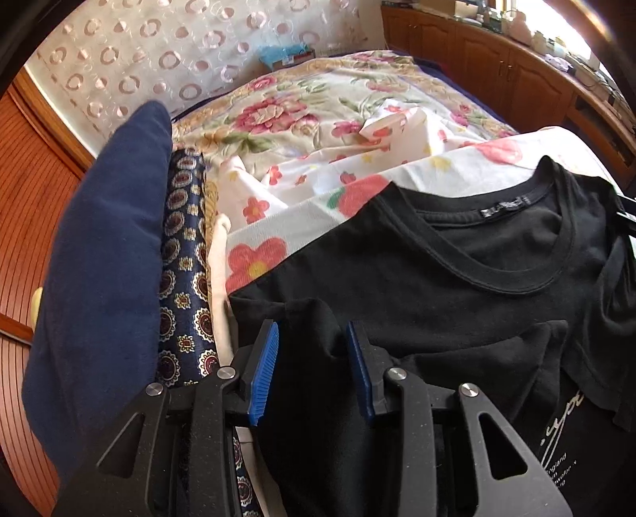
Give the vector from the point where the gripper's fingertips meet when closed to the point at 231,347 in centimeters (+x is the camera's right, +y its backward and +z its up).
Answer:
(-4.7, -0.6, -1.3)

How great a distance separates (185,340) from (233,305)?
0.053m

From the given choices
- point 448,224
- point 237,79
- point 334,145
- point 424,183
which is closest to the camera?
point 448,224

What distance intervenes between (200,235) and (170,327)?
56mm

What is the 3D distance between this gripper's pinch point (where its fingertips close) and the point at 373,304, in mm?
38

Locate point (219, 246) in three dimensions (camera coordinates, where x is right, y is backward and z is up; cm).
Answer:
(-6.6, -16.9, 1.5)

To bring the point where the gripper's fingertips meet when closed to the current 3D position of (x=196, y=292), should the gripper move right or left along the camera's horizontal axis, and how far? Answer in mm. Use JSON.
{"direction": "left", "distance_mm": 54}

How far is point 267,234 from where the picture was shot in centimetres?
17.7

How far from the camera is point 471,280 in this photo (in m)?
0.125

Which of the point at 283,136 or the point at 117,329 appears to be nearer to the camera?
the point at 117,329

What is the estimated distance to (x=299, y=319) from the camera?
4.90 inches

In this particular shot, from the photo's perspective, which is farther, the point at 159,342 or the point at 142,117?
the point at 142,117

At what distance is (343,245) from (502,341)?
0.380 feet

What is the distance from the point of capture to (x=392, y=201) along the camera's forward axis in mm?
150

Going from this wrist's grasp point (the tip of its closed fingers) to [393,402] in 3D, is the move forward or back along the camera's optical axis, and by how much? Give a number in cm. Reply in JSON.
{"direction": "back", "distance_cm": 6.6}

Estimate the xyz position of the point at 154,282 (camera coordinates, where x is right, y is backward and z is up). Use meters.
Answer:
(-0.072, -0.096, -0.007)

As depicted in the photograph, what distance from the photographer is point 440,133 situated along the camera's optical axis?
1.338 feet

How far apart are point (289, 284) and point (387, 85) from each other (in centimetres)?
89.8

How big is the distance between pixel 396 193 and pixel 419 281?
0.199 ft

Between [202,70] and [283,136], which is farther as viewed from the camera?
[202,70]

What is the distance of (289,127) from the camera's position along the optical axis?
25.16 inches

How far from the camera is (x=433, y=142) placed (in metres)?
0.398

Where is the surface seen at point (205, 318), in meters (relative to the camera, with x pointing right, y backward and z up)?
(-0.049, -0.105, -0.024)

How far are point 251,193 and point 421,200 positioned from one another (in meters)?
0.332

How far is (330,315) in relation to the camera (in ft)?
0.405

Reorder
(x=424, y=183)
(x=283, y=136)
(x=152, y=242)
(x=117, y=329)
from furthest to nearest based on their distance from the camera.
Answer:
1. (x=283, y=136)
2. (x=424, y=183)
3. (x=152, y=242)
4. (x=117, y=329)

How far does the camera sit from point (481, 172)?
15.9cm
